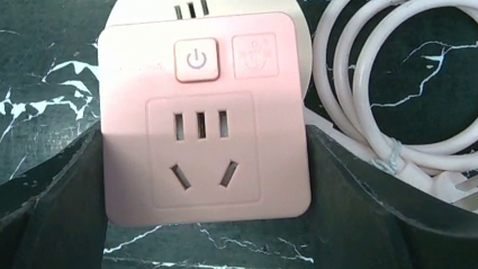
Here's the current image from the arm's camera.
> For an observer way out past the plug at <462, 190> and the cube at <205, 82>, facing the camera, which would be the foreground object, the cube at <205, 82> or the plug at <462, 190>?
the plug
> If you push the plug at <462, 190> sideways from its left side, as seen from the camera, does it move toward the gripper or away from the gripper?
away from the gripper
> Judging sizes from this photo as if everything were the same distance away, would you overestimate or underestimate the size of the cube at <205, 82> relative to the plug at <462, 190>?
overestimate
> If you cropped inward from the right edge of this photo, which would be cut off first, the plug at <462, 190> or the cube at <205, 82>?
the plug
